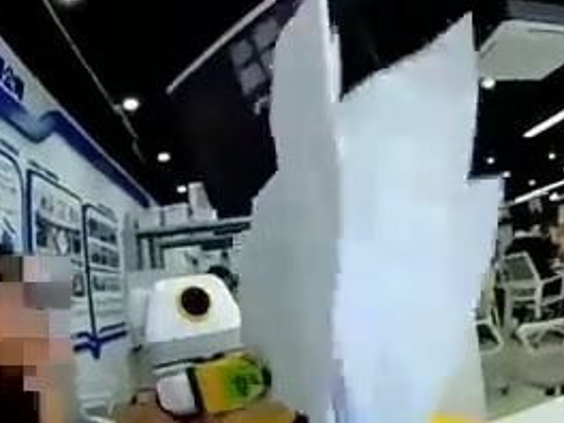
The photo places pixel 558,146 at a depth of 500 cm.
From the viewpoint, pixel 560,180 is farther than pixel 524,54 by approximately 190 cm.
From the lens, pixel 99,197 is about 396 cm away.
